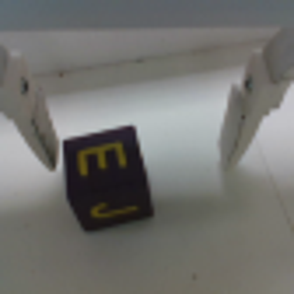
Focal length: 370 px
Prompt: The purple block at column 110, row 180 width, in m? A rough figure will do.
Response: 0.03 metres

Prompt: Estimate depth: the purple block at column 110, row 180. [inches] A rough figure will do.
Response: 6 inches

